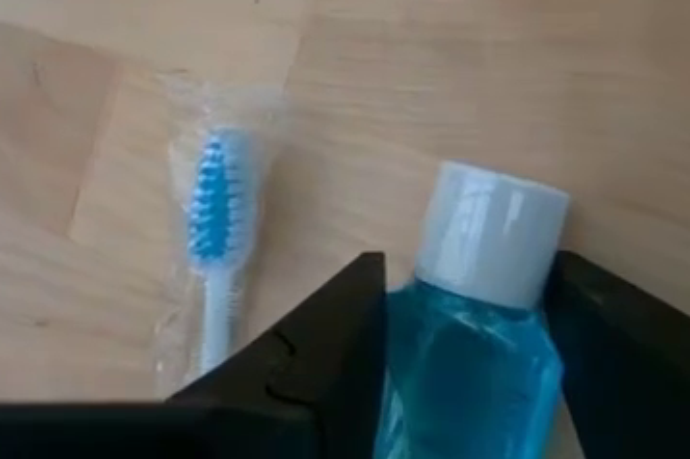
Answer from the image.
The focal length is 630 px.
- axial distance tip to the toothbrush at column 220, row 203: 2.3cm
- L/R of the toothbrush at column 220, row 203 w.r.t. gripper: Left
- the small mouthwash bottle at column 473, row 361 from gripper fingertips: 1.7cm
